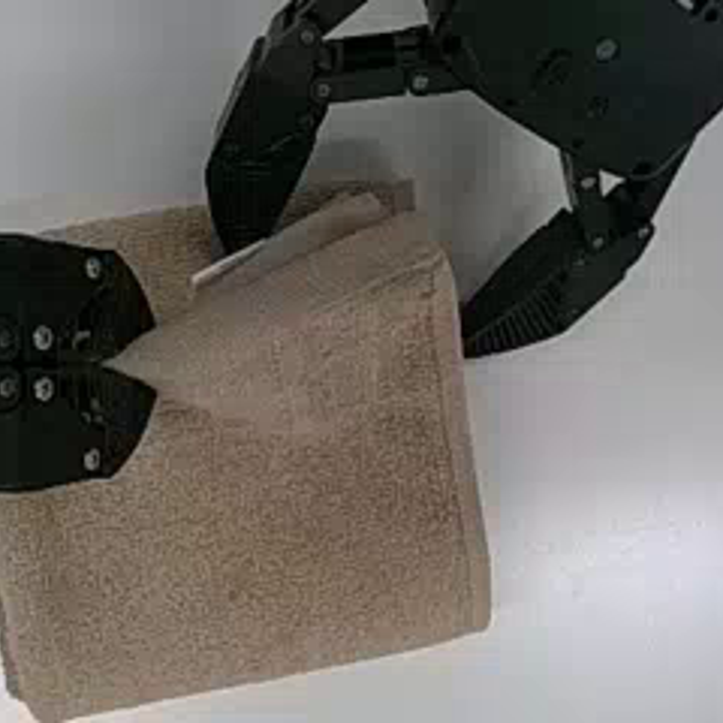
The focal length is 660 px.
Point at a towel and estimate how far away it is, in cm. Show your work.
Location: (257, 528)
Opposite edges: (176, 207), (251, 681)
Apparent size = sqrt((251 - 176)**2 + (681 - 207)**2) = 480 px
Physical size ~ 18.9 cm
Depth = focal length * physical size / apparent size = 660 * 18.9 / 480 = 26.0 cm
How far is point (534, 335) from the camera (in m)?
0.263
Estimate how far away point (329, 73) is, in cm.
18.9
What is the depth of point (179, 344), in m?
0.199
